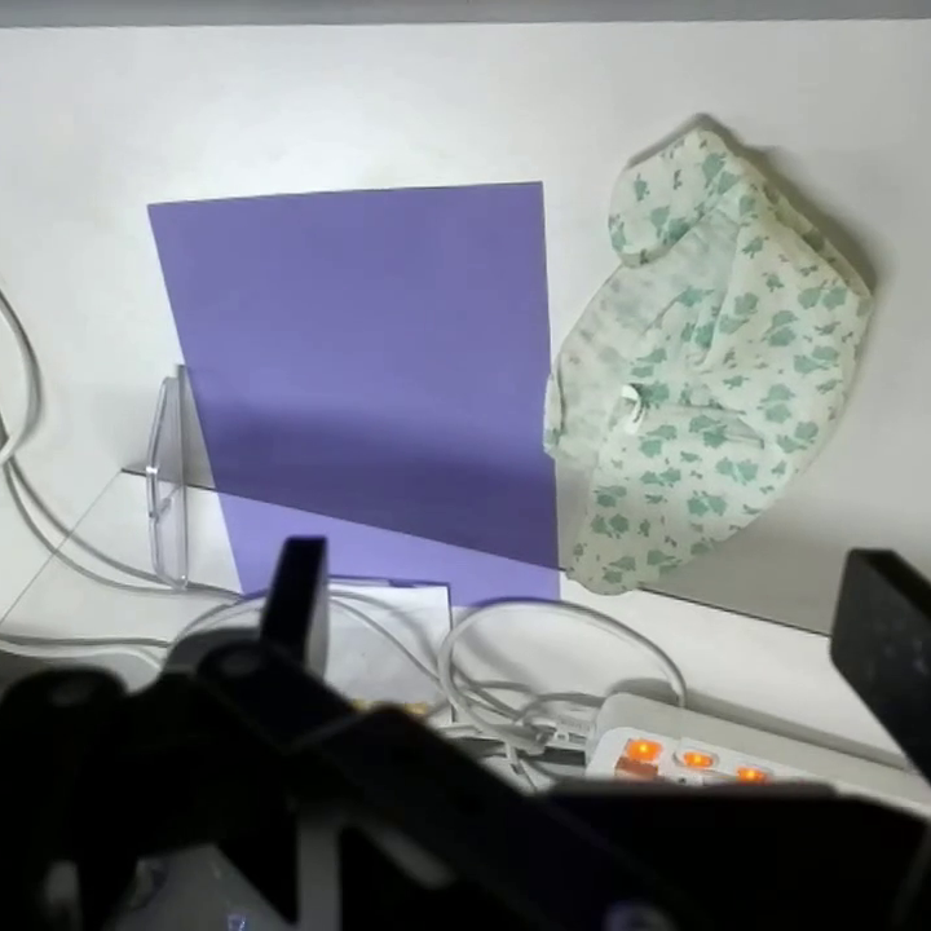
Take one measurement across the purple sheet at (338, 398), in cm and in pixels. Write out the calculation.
Actual size ≈ 25.1 cm
Edges: (196, 405), (541, 389)
Size in pixels = √((541 − 196)² + (405 − 389)²) = 345 px
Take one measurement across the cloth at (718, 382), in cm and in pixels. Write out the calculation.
Actual size ≈ 16.9 cm
Edges: (572, 332), (834, 423)
Size in pixels = √((834 − 572)² + (423 − 332)²) = 277 px
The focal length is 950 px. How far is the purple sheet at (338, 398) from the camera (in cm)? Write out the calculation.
Distance from the camera = focal length × actual size ÷ size in pixels = 950 × 25.1 ÷ 345 = 69.1 cm
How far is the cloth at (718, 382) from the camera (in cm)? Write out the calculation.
Distance from the camera = focal length × actual size ÷ size in pixels = 950 × 16.9 ÷ 277 = 58.0 cm
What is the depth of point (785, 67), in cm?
51.6
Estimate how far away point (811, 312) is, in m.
0.54
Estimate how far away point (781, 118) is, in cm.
52.9
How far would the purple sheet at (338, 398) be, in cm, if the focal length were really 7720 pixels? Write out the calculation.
Distance from the camera = focal length × actual size ÷ size in pixels = 7720 × 25.1 ÷ 345 = 561.7 cm
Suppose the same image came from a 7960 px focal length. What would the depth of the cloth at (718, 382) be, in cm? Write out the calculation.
Distance from the camera = focal length × actual size ÷ size in pixels = 7960 × 16.9 ÷ 277 = 485.6 cm
